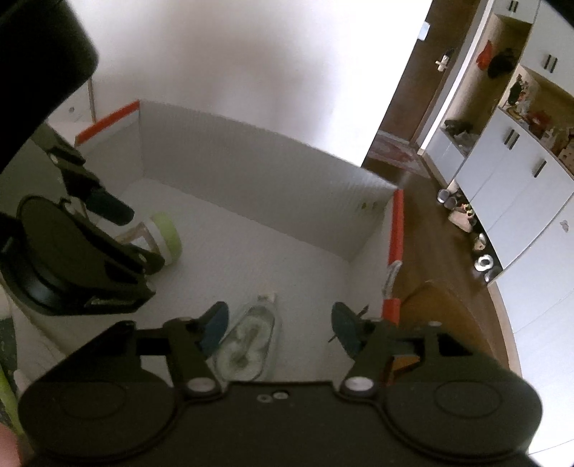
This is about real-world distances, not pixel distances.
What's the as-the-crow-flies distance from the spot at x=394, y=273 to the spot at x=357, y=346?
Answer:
2.5 inches.
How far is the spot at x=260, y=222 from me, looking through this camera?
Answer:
11.0 inches.
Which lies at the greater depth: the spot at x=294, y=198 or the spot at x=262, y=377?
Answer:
The spot at x=294, y=198.
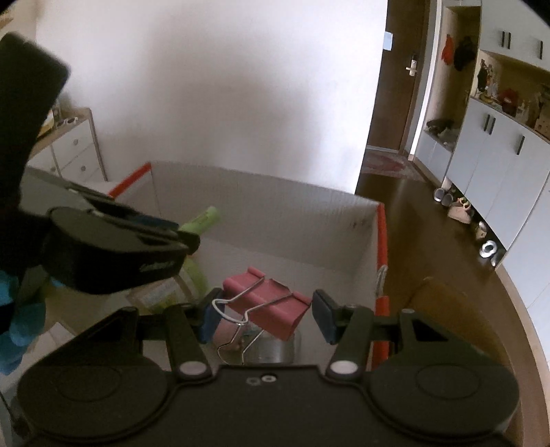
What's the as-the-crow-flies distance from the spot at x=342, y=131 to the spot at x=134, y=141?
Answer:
36.1 inches.
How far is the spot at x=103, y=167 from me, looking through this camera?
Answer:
41.3 inches.
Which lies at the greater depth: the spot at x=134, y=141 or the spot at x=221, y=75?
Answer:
The spot at x=134, y=141.
